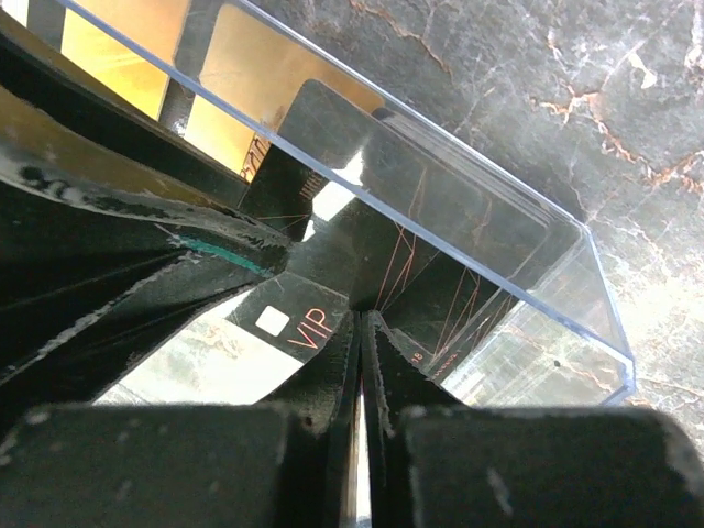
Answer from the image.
[request] the camera and the spot at pixel (182, 20) less than 25 centimetres apart? (yes/no)
[reply] Yes
[request] Is the spot at pixel (156, 189) at a shallower depth than the spot at pixel (655, 140)? (yes/no)
[reply] Yes
[request] When you look at this photo, can you tell me which of the two, the spot at pixel (603, 87) or the spot at pixel (308, 274), is positioned farther away from the camera that took it?
[reply] The spot at pixel (308, 274)
[request] Please compare the spot at pixel (564, 243) and the spot at pixel (243, 341) and say which is nearer to the camera.
[reply] The spot at pixel (564, 243)
